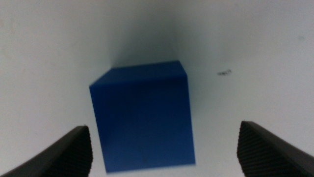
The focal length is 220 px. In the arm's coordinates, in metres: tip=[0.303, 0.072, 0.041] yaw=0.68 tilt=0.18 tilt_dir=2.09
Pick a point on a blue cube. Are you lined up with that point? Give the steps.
Blue cube: pixel (142, 118)
Going straight down, the gripper lands at: (166, 143)
Offset right in the picture ~ -0.013 m
Offset up in the picture ~ 0.016 m
Picture right, in the arm's axes = (cos(yaw), sin(yaw)) = (cos(0.68), sin(0.68)) = (0.778, 0.629)
Picture up, in the arm's axes = (-sin(yaw), cos(yaw)) = (-0.629, 0.778)
Move = offset right * picture right + offset up * picture up = -0.013 * (0.778, 0.629) + 0.016 * (-0.629, 0.778) = (-0.020, 0.004) m
Target = tip + move = (0.303, 0.072) + (-0.020, 0.004) = (0.283, 0.076) m
Length of the move = sqrt((-0.020)**2 + 0.004**2) = 0.02040 m
Lined up (within 0.02 m)? 0.02040 >= 0.02, so no
